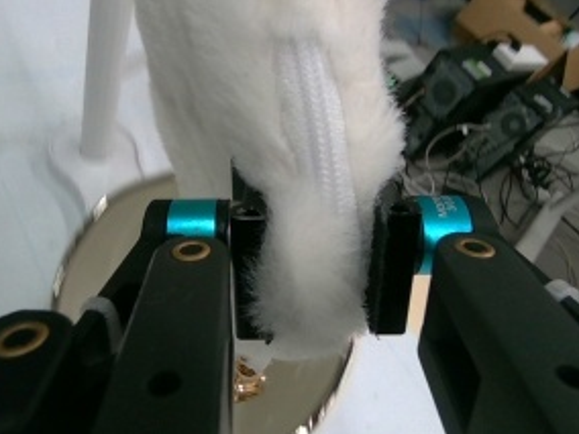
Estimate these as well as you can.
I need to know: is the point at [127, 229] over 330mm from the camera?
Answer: no
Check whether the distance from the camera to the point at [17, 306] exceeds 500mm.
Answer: no
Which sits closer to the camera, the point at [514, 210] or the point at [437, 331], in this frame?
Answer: the point at [437, 331]
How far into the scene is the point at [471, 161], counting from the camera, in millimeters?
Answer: about 1600mm
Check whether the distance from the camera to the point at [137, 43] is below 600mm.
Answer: yes
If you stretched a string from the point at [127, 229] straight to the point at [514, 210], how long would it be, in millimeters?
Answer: about 1724mm
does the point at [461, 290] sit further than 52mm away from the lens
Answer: yes
